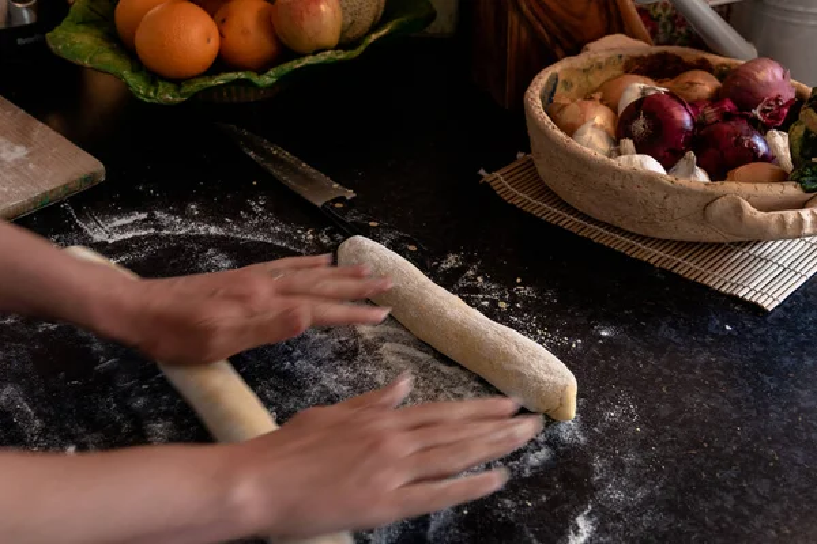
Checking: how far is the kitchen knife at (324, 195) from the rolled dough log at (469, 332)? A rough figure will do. 10 inches
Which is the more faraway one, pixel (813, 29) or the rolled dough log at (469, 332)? Pixel (813, 29)
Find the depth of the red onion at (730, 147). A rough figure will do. 40 inches
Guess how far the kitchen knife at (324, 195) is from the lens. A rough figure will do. 42 inches
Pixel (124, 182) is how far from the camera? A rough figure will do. 44 inches
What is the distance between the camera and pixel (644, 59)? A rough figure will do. 45 inches
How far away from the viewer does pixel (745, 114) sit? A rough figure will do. 41 inches
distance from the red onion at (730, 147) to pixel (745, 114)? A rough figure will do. 2 inches
